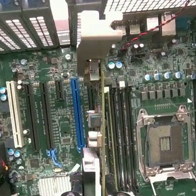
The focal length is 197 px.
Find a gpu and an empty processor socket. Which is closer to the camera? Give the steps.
Gpu: at (91, 168), depth ≈ 13.1 cm
Empty processor socket: at (165, 144), depth ≈ 27.0 cm
Depths: 13.1 < 27.0
Closer to the camera: gpu
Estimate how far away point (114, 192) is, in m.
0.12
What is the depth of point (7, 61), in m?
0.26
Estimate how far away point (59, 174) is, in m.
0.27
